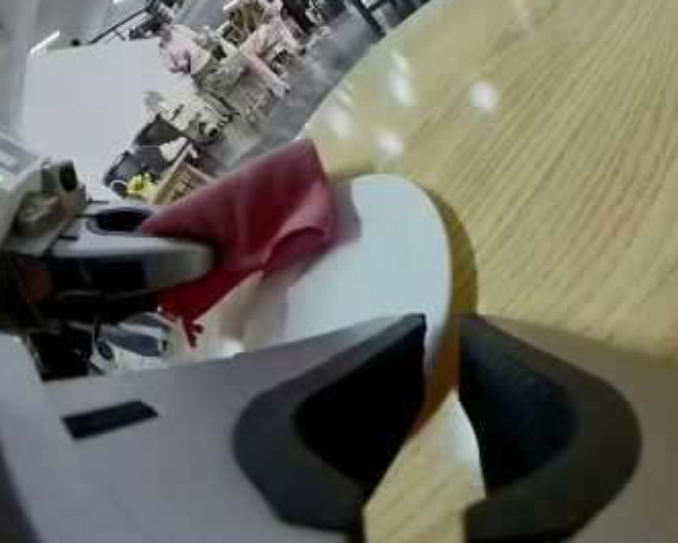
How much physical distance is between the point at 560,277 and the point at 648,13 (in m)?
0.168

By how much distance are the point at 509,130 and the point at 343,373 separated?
137 millimetres

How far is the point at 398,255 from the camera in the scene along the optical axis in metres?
0.153

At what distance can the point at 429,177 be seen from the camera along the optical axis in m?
0.163

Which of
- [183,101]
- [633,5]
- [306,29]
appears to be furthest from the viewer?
[183,101]

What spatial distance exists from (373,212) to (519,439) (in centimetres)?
12.9

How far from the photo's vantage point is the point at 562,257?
0.314 feet

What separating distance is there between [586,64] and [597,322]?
135mm

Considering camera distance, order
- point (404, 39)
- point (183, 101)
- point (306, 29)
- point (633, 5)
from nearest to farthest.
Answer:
point (633, 5) < point (404, 39) < point (306, 29) < point (183, 101)

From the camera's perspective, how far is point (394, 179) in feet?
0.540

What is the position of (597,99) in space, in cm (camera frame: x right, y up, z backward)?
(11.8, 7.4, -9.3)

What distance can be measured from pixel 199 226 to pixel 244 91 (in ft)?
14.189

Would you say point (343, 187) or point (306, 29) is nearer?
point (343, 187)

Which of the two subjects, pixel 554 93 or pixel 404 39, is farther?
pixel 404 39

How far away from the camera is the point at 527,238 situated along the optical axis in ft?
0.356

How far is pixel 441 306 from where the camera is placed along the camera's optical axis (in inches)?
5.07

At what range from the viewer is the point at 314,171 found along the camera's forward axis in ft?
0.670

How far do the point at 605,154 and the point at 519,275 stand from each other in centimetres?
6.4

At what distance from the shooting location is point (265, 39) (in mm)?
3358

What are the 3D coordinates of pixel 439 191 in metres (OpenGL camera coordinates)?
(0.052, 0.041, -0.153)

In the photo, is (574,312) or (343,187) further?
(343,187)

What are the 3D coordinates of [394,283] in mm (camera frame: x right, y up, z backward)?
(26, -6, -152)

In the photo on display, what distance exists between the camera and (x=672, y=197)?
0.213 feet
